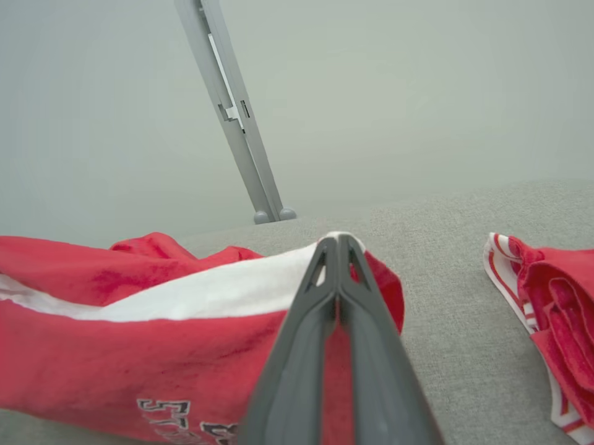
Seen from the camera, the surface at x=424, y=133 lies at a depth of 63 centimetres.
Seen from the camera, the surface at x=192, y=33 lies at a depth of 60 centimetres.
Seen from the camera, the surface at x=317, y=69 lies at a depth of 60 centimetres.
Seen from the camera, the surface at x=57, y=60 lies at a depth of 66 centimetres.
